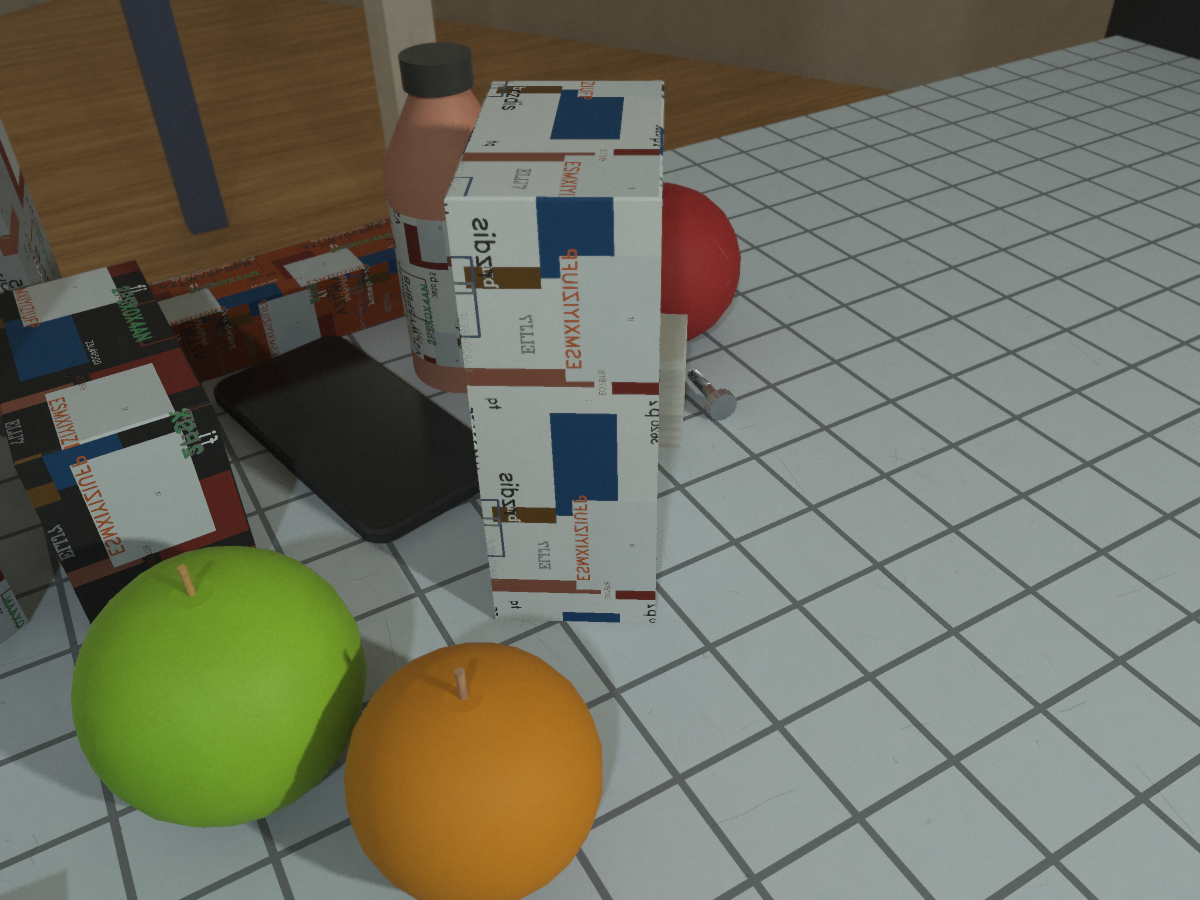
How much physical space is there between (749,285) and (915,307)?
9.0 centimetres

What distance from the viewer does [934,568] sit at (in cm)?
39.8

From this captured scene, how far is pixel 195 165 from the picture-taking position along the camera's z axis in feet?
7.417

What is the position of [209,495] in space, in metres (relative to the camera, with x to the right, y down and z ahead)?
(-0.143, 0.017, 0.377)

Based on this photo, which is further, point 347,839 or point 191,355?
point 191,355

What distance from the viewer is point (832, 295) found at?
0.563m

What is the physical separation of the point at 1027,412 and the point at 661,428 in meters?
0.171

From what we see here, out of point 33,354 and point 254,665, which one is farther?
point 33,354

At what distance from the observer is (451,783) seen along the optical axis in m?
0.258

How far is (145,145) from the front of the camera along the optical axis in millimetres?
2770

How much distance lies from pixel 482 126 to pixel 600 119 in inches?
1.44

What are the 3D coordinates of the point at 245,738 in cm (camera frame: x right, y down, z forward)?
(-9.5, 7.7, 27.7)

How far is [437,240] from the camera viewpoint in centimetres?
44.8

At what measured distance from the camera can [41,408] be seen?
0.356 meters

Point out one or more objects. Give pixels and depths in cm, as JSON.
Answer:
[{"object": "phone", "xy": [355, 436], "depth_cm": 45.9}, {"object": "box", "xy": [283, 299], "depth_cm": 51.0}]

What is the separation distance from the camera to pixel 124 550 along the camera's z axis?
37.0 centimetres

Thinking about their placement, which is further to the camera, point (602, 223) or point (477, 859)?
point (602, 223)

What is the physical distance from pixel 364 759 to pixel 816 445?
0.260m
